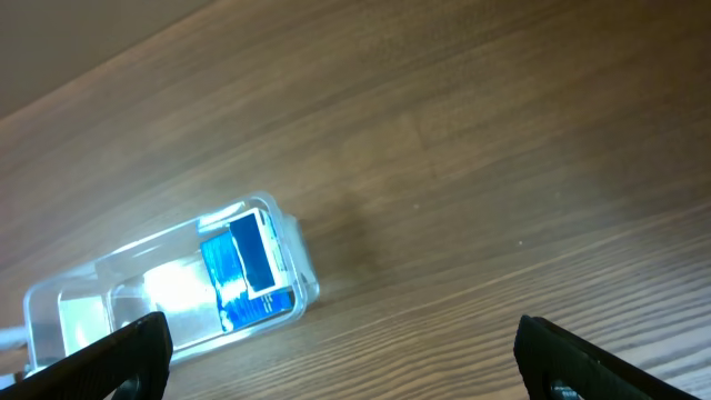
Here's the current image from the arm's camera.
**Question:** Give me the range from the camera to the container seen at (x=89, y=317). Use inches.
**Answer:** 18.1 inches

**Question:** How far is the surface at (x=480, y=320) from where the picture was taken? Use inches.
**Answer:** 15.4 inches

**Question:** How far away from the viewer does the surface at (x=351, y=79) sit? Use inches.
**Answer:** 18.4 inches

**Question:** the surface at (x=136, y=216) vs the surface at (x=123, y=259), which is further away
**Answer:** the surface at (x=136, y=216)

